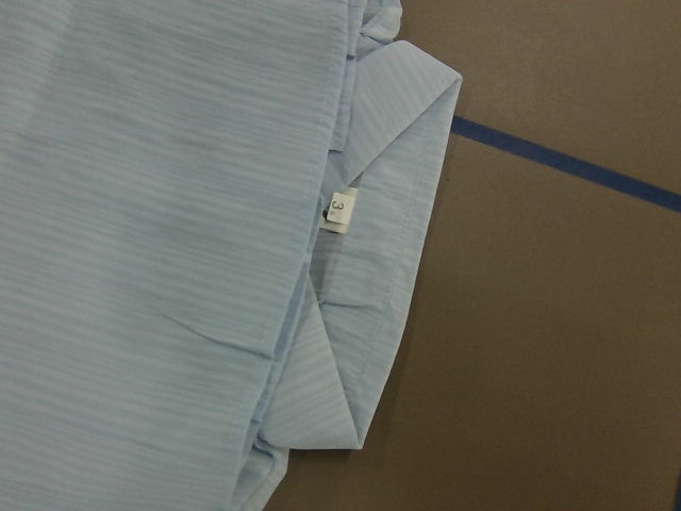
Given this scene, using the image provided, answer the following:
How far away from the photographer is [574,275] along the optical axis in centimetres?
26.2

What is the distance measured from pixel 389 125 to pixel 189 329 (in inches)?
5.74

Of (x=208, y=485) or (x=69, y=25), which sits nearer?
(x=208, y=485)

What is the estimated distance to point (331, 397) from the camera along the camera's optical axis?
0.24m

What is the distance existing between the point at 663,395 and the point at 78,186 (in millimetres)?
319

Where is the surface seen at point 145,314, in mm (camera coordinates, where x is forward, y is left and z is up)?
(240, 96, -30)

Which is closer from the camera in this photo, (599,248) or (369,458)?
(369,458)

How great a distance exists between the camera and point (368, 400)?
24.1 cm

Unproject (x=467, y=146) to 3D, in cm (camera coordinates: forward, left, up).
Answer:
(26.6, -6.8, 5.8)

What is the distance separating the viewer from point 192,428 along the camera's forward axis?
23.4 cm

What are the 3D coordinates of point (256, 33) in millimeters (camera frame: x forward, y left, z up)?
(262, 45, 118)

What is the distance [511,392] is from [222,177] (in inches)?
7.23

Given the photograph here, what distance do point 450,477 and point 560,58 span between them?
9.21 inches

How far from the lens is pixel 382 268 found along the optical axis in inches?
9.88

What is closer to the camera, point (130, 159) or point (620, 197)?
point (130, 159)

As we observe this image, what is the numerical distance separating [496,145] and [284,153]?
114 millimetres

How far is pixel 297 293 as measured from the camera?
0.25 meters

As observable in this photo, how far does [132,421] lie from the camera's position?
0.23 meters

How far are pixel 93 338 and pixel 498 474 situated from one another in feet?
0.69

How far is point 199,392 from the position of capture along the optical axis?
0.24 m

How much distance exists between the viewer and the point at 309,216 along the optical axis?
0.25 meters
